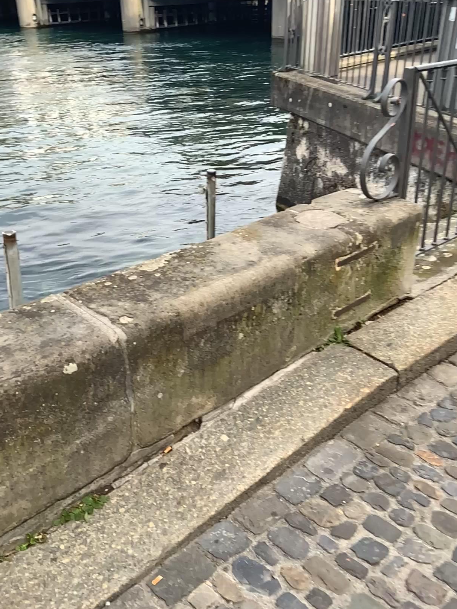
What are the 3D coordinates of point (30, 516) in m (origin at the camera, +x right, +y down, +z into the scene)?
(-0.60, 0.64, 1.81)

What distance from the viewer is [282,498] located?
6.53ft

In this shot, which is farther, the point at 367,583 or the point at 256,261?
the point at 256,261

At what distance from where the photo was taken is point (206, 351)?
2085mm

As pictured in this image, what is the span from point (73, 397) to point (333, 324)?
1.25 m

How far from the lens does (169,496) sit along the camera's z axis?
1948 millimetres

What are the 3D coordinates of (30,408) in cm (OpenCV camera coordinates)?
(-55, 29, 168)

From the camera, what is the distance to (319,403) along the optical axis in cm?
233

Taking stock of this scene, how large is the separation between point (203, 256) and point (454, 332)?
120 centimetres

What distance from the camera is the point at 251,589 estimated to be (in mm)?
1688

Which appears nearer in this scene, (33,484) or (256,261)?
(33,484)

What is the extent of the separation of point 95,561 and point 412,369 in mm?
1423

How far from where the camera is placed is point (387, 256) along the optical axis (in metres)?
2.62

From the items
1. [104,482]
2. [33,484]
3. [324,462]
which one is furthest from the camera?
[324,462]

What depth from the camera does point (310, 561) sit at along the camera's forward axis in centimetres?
177

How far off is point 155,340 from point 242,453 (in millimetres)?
530

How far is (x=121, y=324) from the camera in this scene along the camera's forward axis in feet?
6.12

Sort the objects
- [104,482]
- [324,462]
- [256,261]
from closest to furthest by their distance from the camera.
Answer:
[104,482]
[324,462]
[256,261]

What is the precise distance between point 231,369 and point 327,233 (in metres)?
0.76

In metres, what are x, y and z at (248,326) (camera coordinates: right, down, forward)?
(0.07, 0.08, 2.23)

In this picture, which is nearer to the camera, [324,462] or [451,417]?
[324,462]

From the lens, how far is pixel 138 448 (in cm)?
210

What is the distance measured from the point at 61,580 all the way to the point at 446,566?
1094 millimetres
